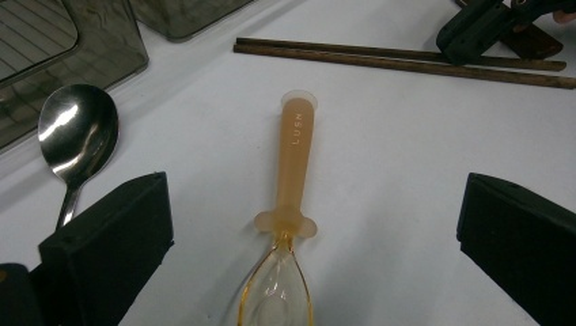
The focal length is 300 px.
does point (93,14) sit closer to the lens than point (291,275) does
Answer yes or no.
No.
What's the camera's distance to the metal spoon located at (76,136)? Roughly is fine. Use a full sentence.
The camera depth at the metal spoon located at (76,136) is 0.14 meters.
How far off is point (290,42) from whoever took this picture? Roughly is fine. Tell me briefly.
The distance from the camera to point (290,42) is 0.22 meters.
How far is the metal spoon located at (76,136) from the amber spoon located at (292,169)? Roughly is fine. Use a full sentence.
The estimated distance from the amber spoon located at (292,169) to the metal spoon located at (76,136) is 0.10 meters.
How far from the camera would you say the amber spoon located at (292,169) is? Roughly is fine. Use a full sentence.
Looking through the camera, the amber spoon located at (292,169) is about 0.14 meters away.
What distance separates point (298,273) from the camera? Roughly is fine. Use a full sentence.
The estimated depth of point (298,273) from the camera is 0.12 meters.
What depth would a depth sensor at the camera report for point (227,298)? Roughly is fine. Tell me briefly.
The camera sees point (227,298) at a depth of 0.12 meters.
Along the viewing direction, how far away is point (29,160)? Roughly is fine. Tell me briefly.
The depth of point (29,160) is 0.14 meters.
